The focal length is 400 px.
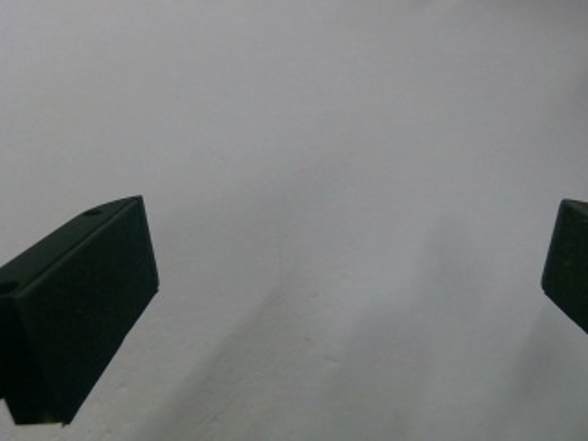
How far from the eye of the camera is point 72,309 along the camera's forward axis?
2.70 inches

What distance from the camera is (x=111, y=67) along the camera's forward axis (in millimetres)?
223

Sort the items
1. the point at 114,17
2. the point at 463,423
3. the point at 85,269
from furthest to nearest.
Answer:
the point at 114,17, the point at 463,423, the point at 85,269

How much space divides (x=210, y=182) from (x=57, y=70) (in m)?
0.13

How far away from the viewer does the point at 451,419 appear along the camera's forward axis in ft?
0.36

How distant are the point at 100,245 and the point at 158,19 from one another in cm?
21.9

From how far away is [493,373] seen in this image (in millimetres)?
114

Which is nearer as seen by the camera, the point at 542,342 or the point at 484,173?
the point at 542,342

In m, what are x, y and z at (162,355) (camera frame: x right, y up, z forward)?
(-0.041, -0.043, 0.128)

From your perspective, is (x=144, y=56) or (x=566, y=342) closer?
(x=566, y=342)

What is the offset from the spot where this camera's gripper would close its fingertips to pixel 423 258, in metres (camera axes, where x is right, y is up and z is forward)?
(0.028, -0.011, 0.028)

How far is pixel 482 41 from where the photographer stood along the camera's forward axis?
208 millimetres

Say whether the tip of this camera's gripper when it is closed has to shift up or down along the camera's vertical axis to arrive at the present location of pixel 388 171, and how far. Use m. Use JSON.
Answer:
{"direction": "up", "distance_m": 0.022}

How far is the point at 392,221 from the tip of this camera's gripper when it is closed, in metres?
0.04

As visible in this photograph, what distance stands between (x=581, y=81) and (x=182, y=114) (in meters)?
0.19

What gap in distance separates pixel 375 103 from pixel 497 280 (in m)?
0.10

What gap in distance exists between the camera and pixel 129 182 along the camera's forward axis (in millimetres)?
172

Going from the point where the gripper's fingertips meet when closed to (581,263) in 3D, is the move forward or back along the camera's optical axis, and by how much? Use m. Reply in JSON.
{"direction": "back", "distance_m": 0.041}

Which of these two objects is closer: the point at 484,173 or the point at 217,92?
the point at 484,173

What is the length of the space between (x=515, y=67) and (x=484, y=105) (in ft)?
0.12

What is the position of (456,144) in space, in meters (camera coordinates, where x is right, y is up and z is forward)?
(0.070, 0.033, 0.167)

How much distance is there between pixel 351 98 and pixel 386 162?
0.145ft

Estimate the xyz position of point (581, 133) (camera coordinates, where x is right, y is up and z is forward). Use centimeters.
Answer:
(12.6, 3.8, 16.5)

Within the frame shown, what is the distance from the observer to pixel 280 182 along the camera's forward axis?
0.16 m

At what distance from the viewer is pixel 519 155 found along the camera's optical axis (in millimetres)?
161

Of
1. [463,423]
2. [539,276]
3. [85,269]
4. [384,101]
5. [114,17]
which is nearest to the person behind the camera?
[85,269]

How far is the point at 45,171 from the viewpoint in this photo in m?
0.18
